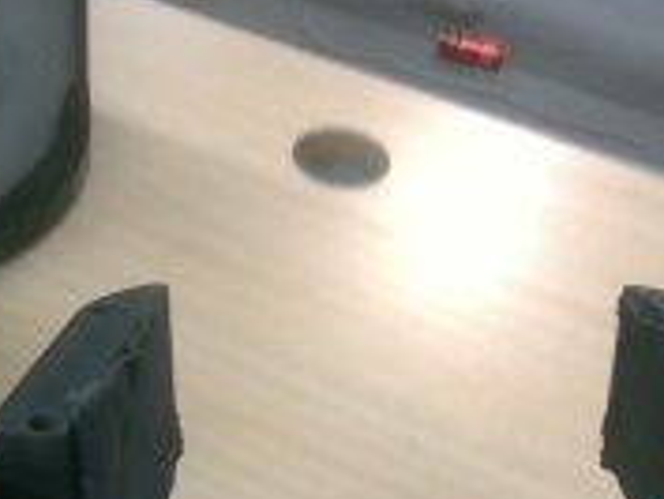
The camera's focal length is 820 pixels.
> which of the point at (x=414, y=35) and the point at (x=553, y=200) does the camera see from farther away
point at (x=414, y=35)
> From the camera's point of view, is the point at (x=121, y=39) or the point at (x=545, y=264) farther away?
point at (x=121, y=39)
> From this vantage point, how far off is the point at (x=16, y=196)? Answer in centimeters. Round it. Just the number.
33
